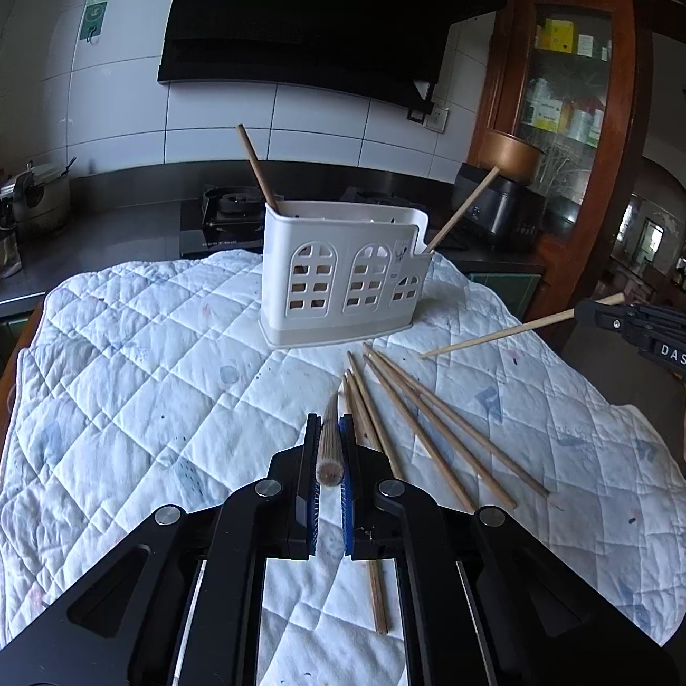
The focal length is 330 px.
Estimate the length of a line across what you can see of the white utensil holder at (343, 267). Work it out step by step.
Real size ≈ 15.6 cm
Edges: (343, 341), (349, 203)
Apparent size = √((349 - 343)² + (341 - 203)²) = 138 px
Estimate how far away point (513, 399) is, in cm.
33.4
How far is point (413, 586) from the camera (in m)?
0.048
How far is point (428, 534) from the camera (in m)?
0.061
